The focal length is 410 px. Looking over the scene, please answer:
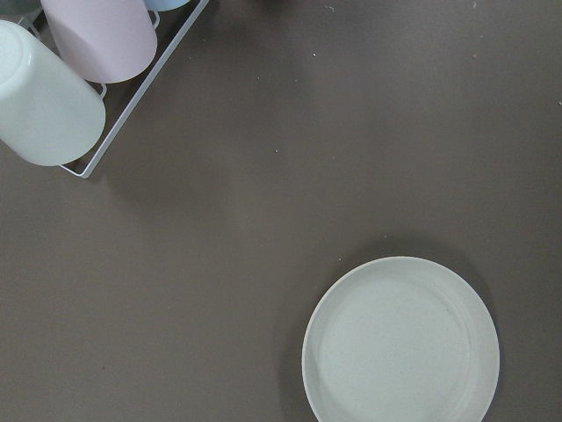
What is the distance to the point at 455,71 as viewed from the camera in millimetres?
446

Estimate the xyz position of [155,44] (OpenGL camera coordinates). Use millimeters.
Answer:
(-103, 139, -336)

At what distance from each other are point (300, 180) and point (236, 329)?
0.161 m

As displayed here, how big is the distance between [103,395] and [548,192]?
19.88 inches

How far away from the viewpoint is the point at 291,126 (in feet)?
1.377

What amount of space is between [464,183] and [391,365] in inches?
8.13

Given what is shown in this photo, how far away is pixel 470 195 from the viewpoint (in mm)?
439

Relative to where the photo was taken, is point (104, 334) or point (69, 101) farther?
point (104, 334)

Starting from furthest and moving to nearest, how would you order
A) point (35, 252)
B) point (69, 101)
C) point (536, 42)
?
point (536, 42) → point (35, 252) → point (69, 101)

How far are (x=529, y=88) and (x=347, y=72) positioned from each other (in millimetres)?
209

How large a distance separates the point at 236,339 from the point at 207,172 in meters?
0.166

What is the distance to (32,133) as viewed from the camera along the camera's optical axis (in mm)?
278

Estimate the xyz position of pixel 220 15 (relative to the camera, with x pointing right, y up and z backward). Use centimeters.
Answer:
(-6.2, 20.3, -41.8)

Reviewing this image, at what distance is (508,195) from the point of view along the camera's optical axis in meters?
0.445

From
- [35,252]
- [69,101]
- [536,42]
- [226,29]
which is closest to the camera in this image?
[69,101]

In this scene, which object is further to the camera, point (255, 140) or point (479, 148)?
point (479, 148)

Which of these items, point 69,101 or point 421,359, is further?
point 421,359

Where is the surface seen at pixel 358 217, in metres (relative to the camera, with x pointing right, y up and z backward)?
(0.080, -0.004, -0.423)

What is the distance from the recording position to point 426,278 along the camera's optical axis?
415 millimetres

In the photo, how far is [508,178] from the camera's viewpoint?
0.446 metres

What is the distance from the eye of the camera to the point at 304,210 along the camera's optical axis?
416 mm

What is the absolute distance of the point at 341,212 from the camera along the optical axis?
1.382 feet

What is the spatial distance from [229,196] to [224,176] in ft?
0.069
